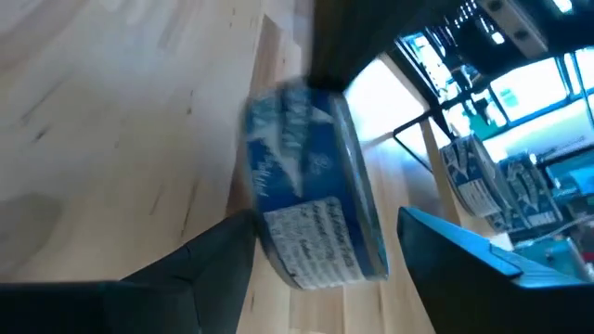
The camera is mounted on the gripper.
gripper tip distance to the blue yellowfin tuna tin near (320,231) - 2 cm
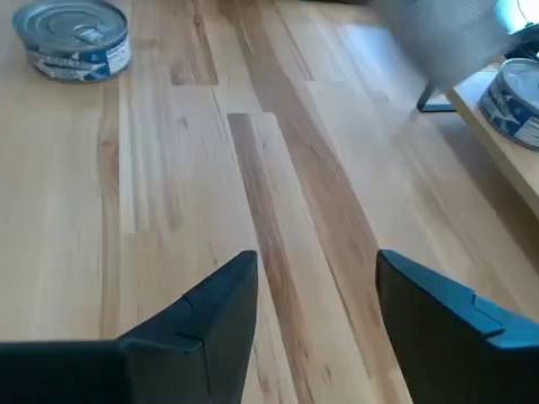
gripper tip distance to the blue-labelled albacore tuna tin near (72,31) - 31 cm
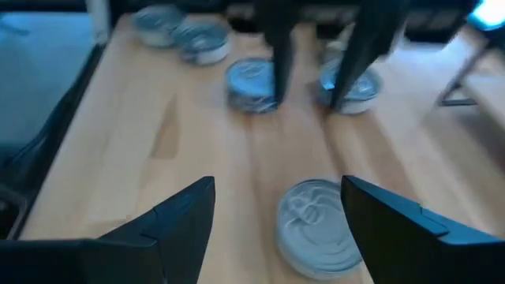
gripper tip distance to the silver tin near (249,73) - 26 cm
